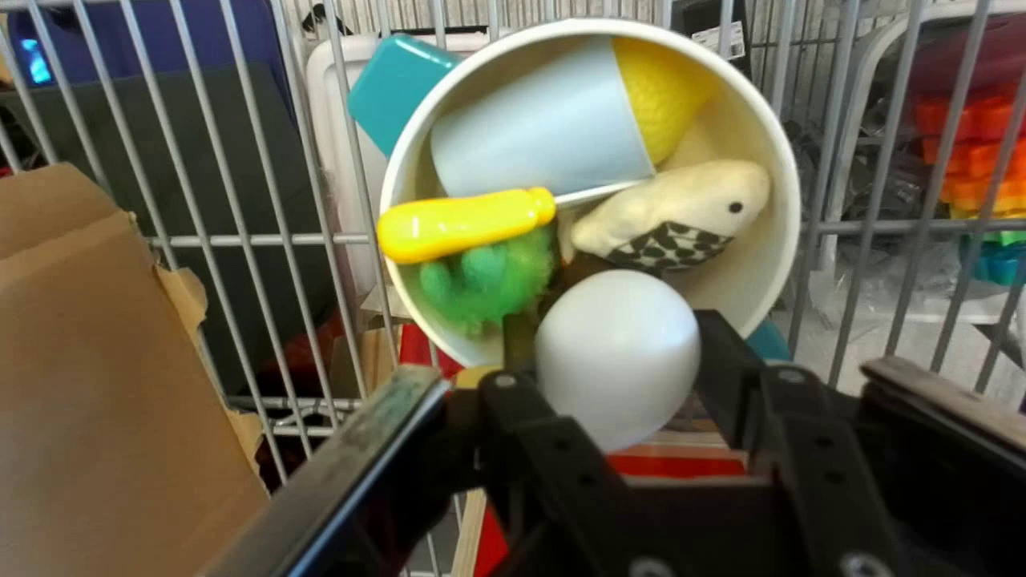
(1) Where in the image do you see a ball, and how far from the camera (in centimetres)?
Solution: (617, 357), 14.6 centimetres
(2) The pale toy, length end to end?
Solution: About 5.7 centimetres, I think.
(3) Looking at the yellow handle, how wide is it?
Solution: About 1.5 centimetres, judging by the image.
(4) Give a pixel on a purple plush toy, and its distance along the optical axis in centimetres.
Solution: I don't see any purple plush toy in this image.
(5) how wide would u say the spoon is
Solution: I can't tell, because I don't see any spoon.
